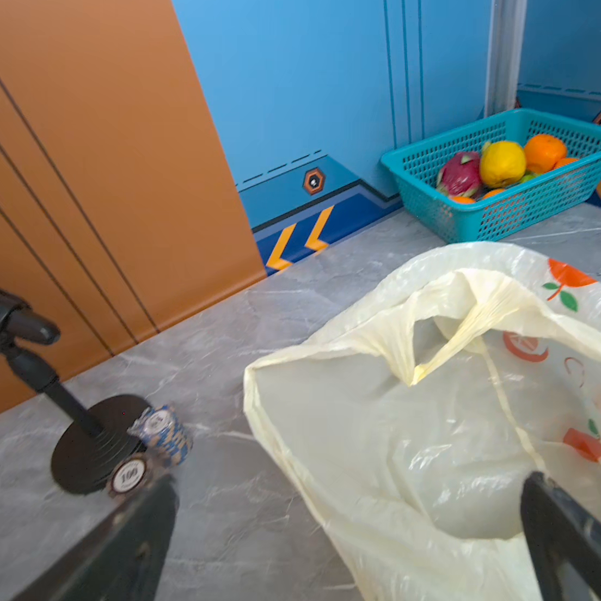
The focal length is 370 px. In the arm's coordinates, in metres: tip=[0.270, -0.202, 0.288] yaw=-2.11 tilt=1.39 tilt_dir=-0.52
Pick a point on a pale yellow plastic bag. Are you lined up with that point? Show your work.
Pale yellow plastic bag: pixel (490, 369)
Going straight down, the gripper lands: below the picture
Error right in the picture ≈ 0.140 m
Error up in the picture ≈ 0.245 m
Picture right, in the arm's axes = (cos(yaw), sin(yaw)) = (cos(-2.11), sin(-2.11)) = (-0.513, -0.858)
Picture up, in the arm's axes = (-sin(yaw), cos(yaw)) = (0.858, -0.513)
Move = error right × picture right + error up × picture up = 0.140 × (-0.513, -0.858) + 0.245 × (0.858, -0.513) = (0.138, -0.246) m
Target = tip + move = (0.270, -0.202) + (0.138, -0.246) = (0.408, -0.448) m
Distance to move = √(0.138² + (-0.246)²) = 0.282 m
Lined up (within 0.02 m)? 0.282 ≥ 0.02, so no
